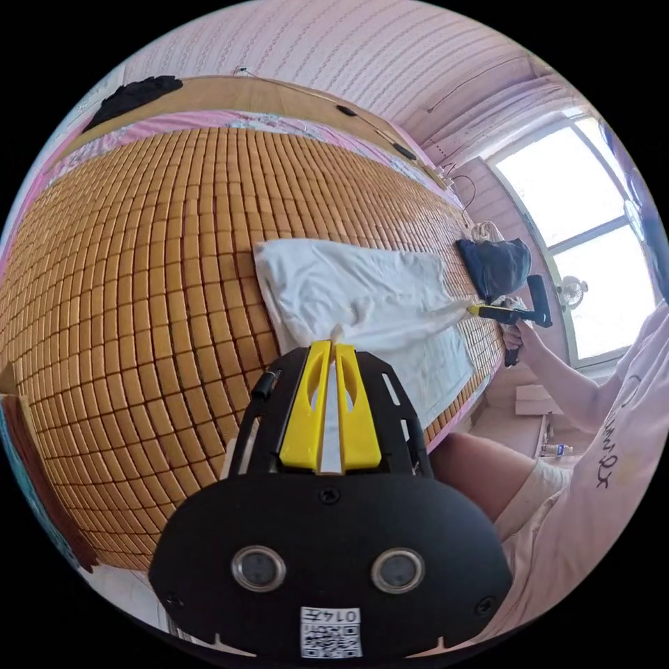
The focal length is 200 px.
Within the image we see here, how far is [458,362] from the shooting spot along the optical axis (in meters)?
0.438

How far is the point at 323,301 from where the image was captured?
0.279 m

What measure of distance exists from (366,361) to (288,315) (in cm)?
15.6

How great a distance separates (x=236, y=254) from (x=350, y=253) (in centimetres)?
19.4

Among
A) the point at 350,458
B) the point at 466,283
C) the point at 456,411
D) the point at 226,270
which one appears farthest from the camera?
the point at 466,283

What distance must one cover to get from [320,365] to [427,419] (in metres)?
0.327

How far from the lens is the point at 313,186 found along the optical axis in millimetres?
332

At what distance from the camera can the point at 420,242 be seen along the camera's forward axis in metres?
0.479

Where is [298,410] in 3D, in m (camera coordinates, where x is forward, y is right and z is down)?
(0.077, -0.016, 0.028)

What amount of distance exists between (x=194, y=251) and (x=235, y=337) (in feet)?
0.425

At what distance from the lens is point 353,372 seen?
9.7 centimetres

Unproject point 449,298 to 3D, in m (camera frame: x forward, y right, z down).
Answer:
(0.470, 0.300, -0.115)

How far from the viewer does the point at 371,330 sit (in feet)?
1.007

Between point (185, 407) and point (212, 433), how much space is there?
1.56 inches

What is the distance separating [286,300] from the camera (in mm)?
245

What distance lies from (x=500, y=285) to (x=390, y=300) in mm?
631

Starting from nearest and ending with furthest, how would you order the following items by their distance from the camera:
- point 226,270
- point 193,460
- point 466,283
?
point 193,460
point 226,270
point 466,283

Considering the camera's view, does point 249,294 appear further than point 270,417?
Yes

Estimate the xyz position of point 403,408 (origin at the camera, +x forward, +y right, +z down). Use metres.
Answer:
(0.078, 0.028, 0.029)

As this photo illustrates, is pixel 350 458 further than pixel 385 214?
No

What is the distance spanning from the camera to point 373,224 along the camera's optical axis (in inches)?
15.42

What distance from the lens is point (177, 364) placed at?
0.169 meters

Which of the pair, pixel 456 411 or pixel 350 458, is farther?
pixel 456 411
